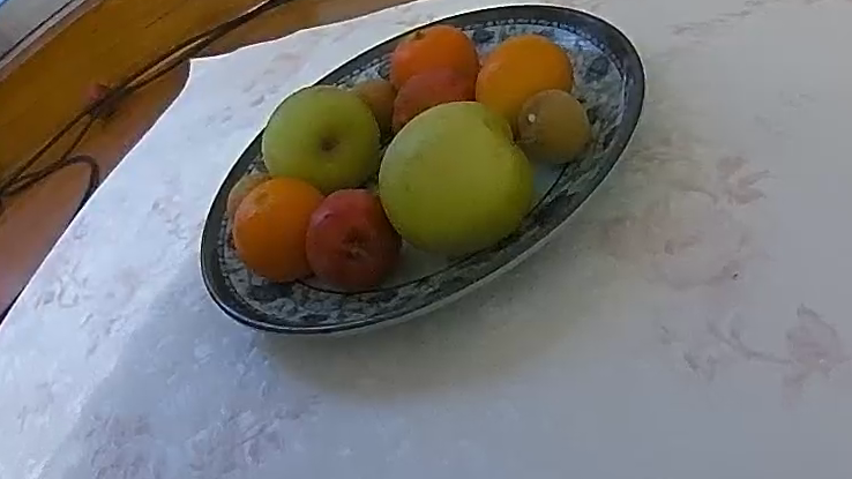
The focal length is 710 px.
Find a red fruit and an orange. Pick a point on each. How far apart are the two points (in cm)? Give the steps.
Red fruit: pixel (355, 247), depth ≈ 20.6 cm
Orange: pixel (271, 216), depth ≈ 22.3 cm
Difference across the image ≈ 3.5 cm
Depth difference = 22.3 − 20.6 = 1.7 cm
Distance = √(difference across the image² + depth difference²) = √(3.5² + 1.7²) = 3.9 cm
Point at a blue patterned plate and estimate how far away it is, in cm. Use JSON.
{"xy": [611, 85], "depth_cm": 23.7}
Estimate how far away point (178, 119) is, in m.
0.41
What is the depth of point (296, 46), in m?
0.41
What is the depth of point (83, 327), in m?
0.30
